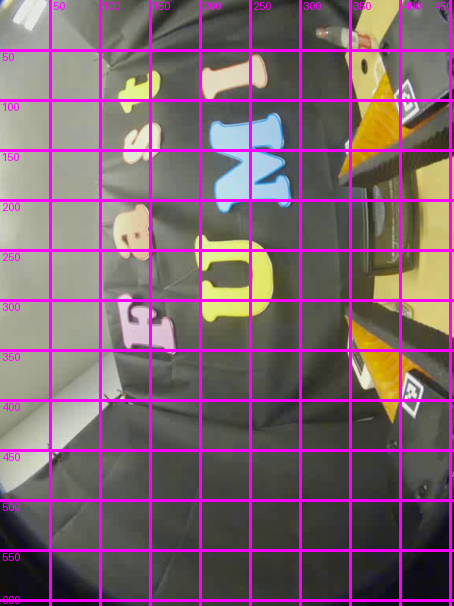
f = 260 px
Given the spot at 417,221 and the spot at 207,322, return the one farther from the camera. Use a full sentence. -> In this photo, of the spot at 417,221 and the spot at 207,322, the more distant one is the spot at 207,322.
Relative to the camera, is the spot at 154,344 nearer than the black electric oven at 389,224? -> No.
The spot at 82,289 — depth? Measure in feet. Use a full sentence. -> In camera coordinates, the spot at 82,289 has a depth of 7.2 ft.
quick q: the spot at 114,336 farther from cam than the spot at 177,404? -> Yes.
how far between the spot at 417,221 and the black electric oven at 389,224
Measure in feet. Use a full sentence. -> The straight-line distance between the spot at 417,221 and the black electric oven at 389,224 is 0.4 ft.
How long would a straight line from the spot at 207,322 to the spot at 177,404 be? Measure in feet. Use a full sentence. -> A straight line from the spot at 207,322 to the spot at 177,404 would be 1.6 ft long.
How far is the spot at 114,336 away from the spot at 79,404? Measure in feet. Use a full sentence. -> Measured point to point, the spot at 114,336 and the spot at 79,404 are 3.4 ft apart.
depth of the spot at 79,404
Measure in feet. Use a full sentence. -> In this image, the depth of the spot at 79,404 is roughly 5.7 ft.
